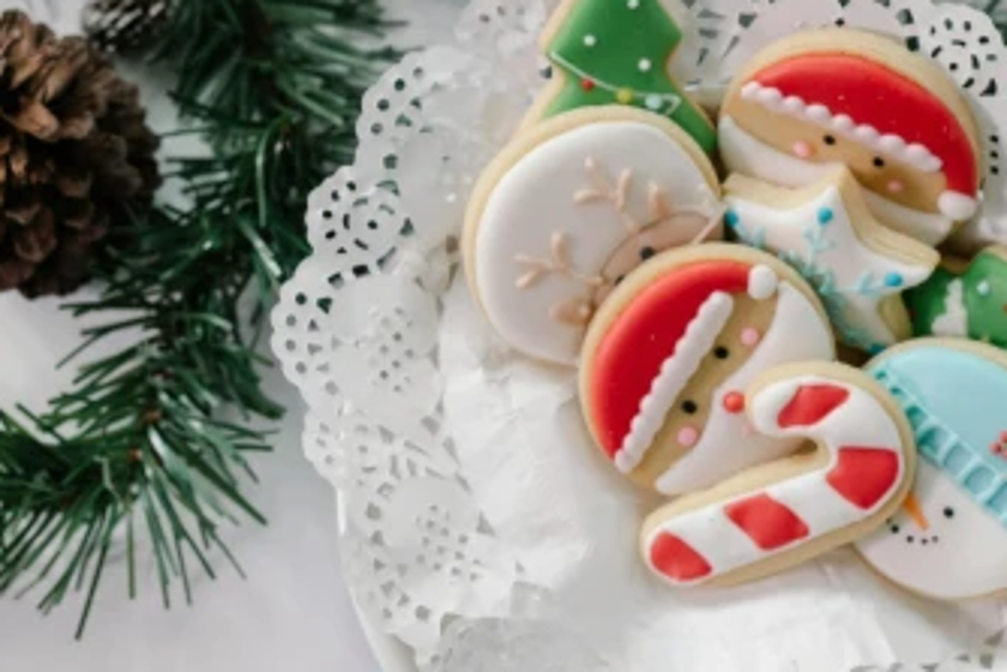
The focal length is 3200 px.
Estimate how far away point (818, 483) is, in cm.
73.0
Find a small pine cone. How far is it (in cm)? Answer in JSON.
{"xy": [22, 152], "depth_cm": 79.2}
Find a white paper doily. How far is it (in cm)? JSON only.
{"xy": [553, 528], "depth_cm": 74.4}
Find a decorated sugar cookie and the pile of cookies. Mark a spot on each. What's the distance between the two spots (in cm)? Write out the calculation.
Decorated sugar cookie: at (794, 483), depth ≈ 73.1 cm
Pile of cookies: at (797, 305), depth ≈ 73.9 cm
Offset in the image plane ≈ 4.0 cm
Depth offset = 73.9 - 73.1 = 0.8 cm
Total distance = sqrt(offset in the image plane^2 + depth offset^2) = sqrt(4.0^2 + 0.8^2) = 4.1 cm
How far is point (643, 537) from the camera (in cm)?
74.9
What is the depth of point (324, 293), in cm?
75.5
